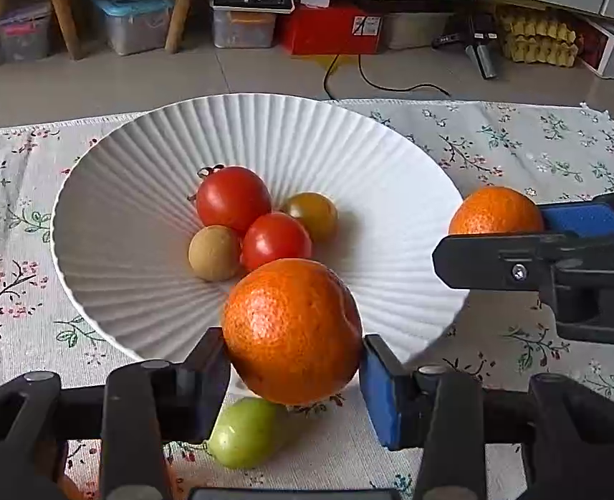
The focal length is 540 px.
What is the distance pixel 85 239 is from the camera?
0.233 meters

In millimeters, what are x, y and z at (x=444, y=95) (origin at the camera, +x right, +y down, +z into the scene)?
(317, -351, 1160)

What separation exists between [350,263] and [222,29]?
1017mm

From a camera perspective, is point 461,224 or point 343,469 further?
point 343,469

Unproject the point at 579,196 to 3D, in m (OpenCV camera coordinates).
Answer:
(0.215, -0.040, 0.379)

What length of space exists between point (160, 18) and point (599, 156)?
0.972m

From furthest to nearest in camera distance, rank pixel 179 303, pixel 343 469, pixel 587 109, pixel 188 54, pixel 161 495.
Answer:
pixel 188 54 → pixel 587 109 → pixel 179 303 → pixel 343 469 → pixel 161 495

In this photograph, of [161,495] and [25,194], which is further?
[25,194]

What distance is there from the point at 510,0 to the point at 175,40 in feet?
2.836

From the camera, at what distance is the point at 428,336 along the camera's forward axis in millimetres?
212

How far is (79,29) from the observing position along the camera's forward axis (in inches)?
41.53

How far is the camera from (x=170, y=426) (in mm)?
104

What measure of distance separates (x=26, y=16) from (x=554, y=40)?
142.2cm

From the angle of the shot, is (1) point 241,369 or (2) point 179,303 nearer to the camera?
(1) point 241,369

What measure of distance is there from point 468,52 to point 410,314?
126.0 centimetres

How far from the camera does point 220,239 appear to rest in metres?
0.252

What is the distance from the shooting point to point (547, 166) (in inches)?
15.87

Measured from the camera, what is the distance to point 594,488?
0.192 feet

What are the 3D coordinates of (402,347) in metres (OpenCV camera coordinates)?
(0.038, 0.039, 0.210)

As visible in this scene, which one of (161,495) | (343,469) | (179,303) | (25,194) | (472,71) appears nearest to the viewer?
(161,495)

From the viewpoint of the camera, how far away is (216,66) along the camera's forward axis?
1.110 metres

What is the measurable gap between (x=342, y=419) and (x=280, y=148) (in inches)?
6.54

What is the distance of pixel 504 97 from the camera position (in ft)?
4.001
